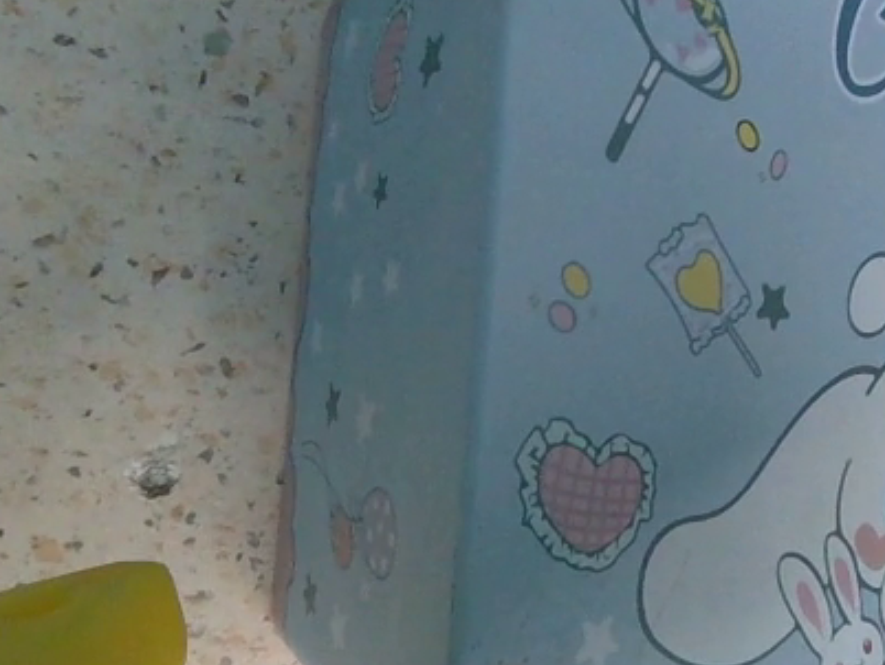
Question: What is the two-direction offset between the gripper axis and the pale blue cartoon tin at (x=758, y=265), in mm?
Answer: right by 22 mm, then up by 28 mm

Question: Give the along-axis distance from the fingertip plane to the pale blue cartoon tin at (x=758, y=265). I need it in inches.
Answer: ~1.2 in

